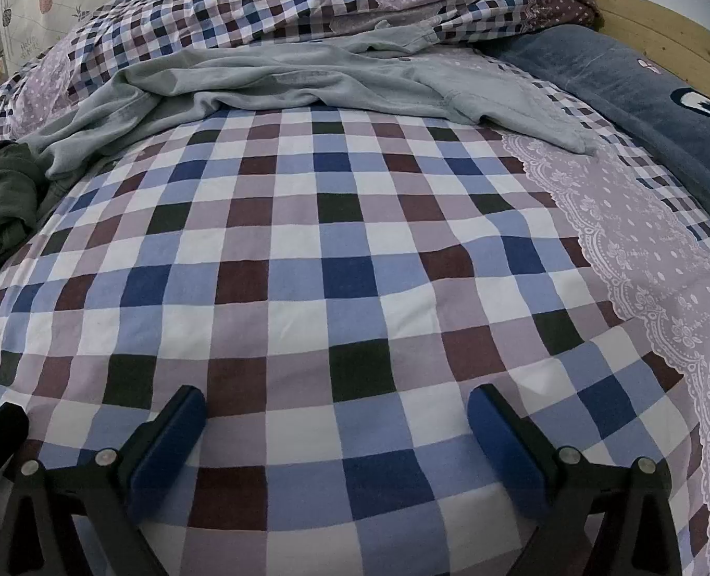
What is the distance between the camera and the grey garment at column 293, row 81 (cm)? Leave out the unit.
25
What is the distance between the camera and the spot at column 187, row 103 (cm)? Leave out the unit.
24
What is the distance between the camera and the spot at column 228, row 69 (cm)? Leave out the unit.
25
What is the distance between the camera and the spot at column 251, row 223 (cm)? Leave out the unit.
16
